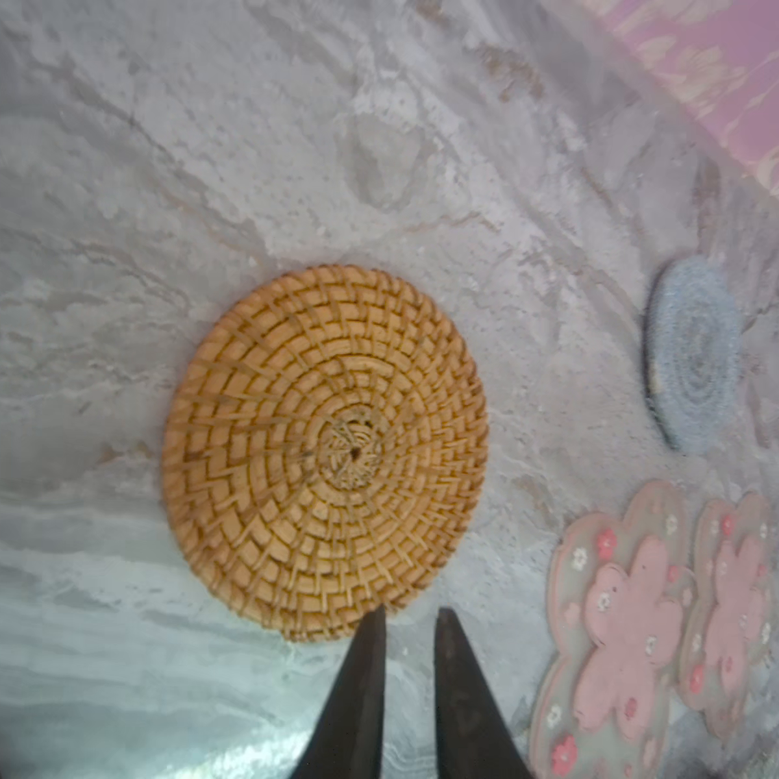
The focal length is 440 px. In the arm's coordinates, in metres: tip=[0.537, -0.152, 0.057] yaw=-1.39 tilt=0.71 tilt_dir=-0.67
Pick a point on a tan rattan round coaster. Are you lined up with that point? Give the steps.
Tan rattan round coaster: pixel (322, 458)
Going straight down, the gripper lands at: (321, 556)
Error right in the picture ~ 0.001 m
Error up in the picture ~ 0.028 m
Picture right, in the arm's axes = (cos(yaw), sin(yaw)) = (cos(-1.39), sin(-1.39)) = (0.180, -0.984)
Picture up, in the arm's axes = (-sin(yaw), cos(yaw)) = (0.984, 0.180)
Move = error right * picture right + error up * picture up = 0.001 * (0.180, -0.984) + 0.028 * (0.984, 0.180) = (0.028, 0.004) m
New position = tip + move = (0.537, -0.152) + (0.028, 0.004) = (0.565, -0.148) m
Length of the move = sqrt(0.028**2 + 0.004**2) = 0.028 m
Lined up (within 0.02 m)? 0.028 >= 0.02, so no
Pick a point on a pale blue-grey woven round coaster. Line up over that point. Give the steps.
Pale blue-grey woven round coaster: pixel (691, 315)
Going straight down, the gripper lands at: (321, 556)
Error right in the picture ~ 0.225 m
Error up in the picture ~ 0.084 m
Picture right, in the arm's axes = (cos(yaw), sin(yaw)) = (cos(-1.39), sin(-1.39)) = (0.180, -0.984)
Picture up, in the arm's axes = (-sin(yaw), cos(yaw)) = (0.984, 0.180)
Move = error right * picture right + error up * picture up = 0.225 * (0.180, -0.984) + 0.084 * (0.984, 0.180) = (0.123, -0.206) m
New position = tip + move = (0.537, -0.152) + (0.123, -0.206) = (0.660, -0.358) m
Length of the move = sqrt(0.123**2 + (-0.206)**2) = 0.240 m
Lined up to begin with (within 0.02 m)? 0.240 >= 0.02, so no
